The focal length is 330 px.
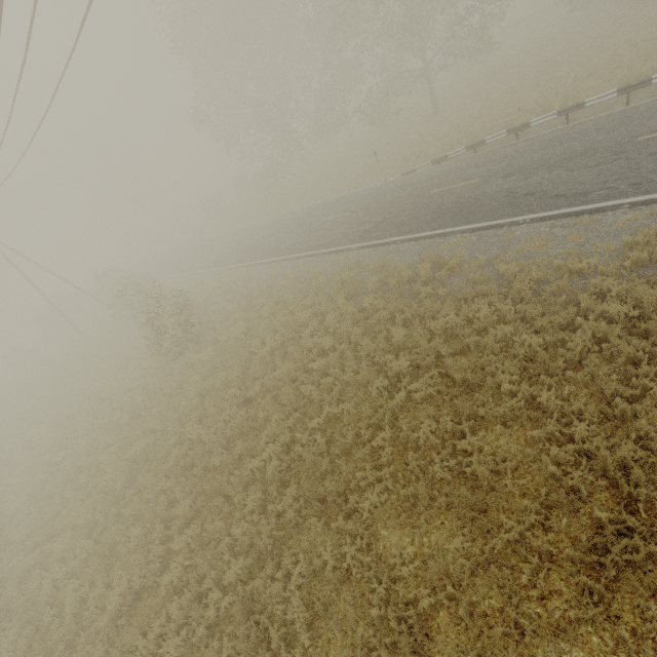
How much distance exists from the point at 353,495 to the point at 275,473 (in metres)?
2.12

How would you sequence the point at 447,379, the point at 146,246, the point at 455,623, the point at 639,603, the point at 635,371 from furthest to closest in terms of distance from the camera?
the point at 146,246 > the point at 447,379 > the point at 635,371 > the point at 455,623 > the point at 639,603

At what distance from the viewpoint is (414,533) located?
624 cm

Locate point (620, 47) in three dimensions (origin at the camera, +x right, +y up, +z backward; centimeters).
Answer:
(1603, 1541, -1803)

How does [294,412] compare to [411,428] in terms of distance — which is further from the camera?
[294,412]

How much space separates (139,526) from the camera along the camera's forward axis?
9.62 meters

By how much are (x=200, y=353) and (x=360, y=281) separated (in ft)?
26.8

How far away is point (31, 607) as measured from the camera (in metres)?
9.63

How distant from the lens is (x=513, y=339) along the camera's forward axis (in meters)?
7.73

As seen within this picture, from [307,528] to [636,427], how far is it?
6.66 meters

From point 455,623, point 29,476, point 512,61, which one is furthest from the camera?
point 512,61

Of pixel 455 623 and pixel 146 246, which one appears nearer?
pixel 455 623

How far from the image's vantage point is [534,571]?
504cm

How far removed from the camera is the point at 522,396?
263 inches

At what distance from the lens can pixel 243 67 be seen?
3150 centimetres

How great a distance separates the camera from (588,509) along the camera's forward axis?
534cm

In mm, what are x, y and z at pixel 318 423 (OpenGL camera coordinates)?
(-282, -2742, -9484)

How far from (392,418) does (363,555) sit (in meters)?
3.09

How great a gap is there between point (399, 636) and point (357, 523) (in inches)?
73.1

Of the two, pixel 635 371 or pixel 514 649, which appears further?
pixel 635 371
